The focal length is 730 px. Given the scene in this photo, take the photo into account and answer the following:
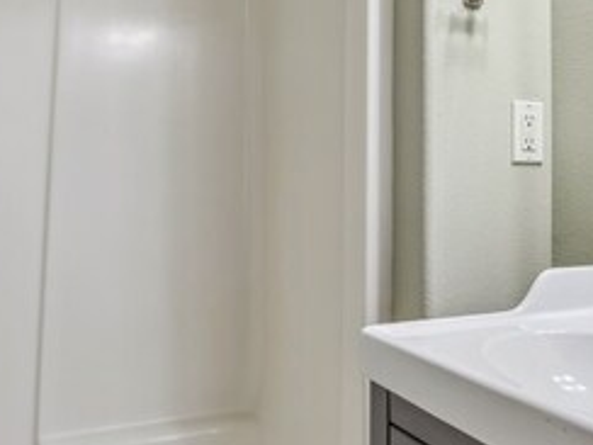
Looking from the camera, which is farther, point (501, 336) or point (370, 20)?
point (370, 20)

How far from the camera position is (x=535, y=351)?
910mm

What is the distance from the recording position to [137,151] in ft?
6.27

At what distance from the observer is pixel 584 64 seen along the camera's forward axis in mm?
1246

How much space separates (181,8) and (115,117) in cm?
33

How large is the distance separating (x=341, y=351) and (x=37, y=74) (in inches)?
38.6

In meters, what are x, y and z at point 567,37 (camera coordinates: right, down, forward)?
(0.50, -0.34, 1.29)

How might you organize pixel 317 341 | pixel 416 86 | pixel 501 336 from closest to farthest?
pixel 501 336
pixel 416 86
pixel 317 341

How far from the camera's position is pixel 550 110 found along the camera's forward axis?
1.32m

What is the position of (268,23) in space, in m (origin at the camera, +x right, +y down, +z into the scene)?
(-0.06, -0.52, 1.95)

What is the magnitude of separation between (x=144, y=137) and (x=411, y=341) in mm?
1212

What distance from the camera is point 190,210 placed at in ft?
6.44

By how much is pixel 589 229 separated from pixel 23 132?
1291 mm

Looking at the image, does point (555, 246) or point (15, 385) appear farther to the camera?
point (15, 385)

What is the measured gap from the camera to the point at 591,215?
4.05 feet

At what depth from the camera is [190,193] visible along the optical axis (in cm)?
196

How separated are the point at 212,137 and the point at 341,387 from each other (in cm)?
82

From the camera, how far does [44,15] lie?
184cm

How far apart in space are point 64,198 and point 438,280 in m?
1.01

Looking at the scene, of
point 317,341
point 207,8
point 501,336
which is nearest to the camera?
point 501,336

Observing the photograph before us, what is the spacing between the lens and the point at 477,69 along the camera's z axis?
125cm

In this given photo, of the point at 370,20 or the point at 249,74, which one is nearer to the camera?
the point at 370,20

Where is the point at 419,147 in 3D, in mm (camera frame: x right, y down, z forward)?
(212, -127, 1222)
